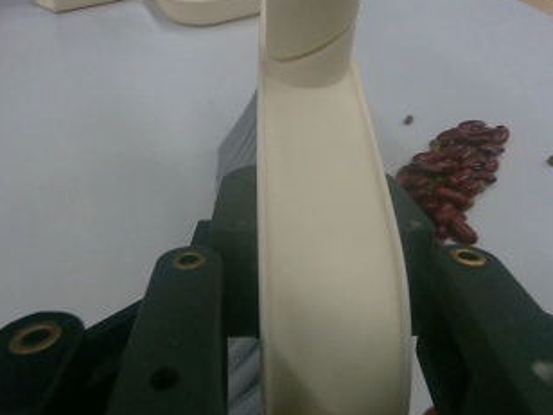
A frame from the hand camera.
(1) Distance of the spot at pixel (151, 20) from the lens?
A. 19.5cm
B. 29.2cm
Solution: B.
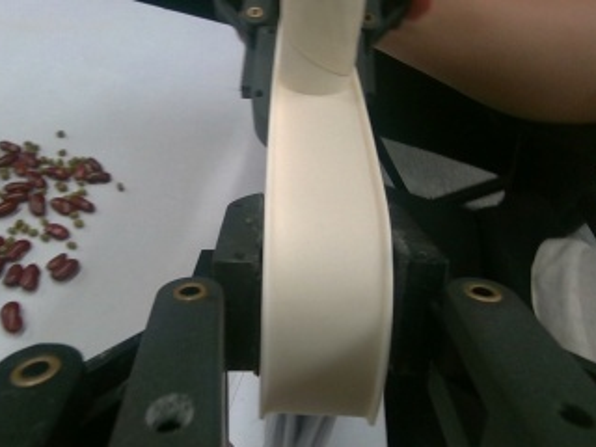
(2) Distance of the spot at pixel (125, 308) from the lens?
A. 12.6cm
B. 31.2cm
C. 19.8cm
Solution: C.
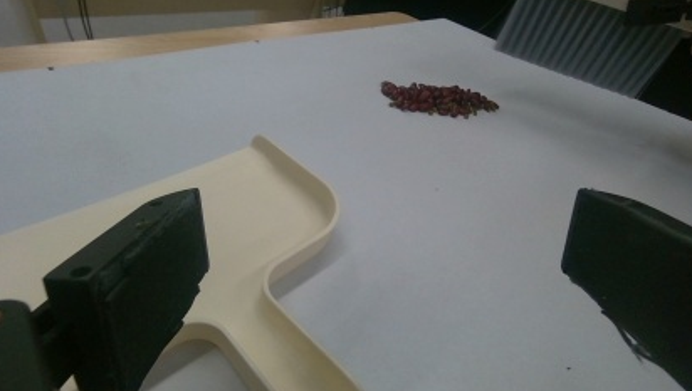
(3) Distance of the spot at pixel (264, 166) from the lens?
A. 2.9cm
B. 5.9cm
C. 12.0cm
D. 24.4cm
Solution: D.
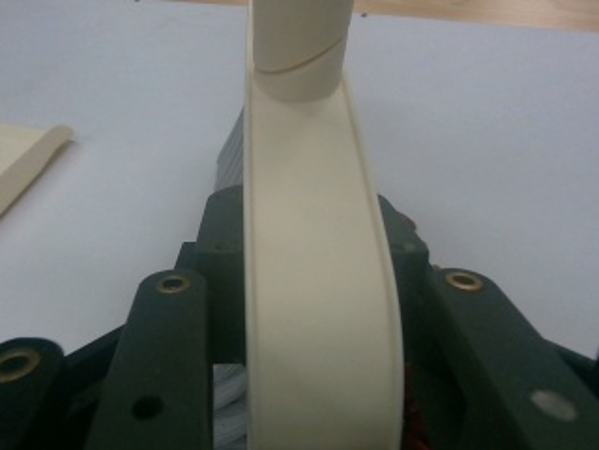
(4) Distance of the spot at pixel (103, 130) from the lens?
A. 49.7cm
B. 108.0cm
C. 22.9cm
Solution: C.
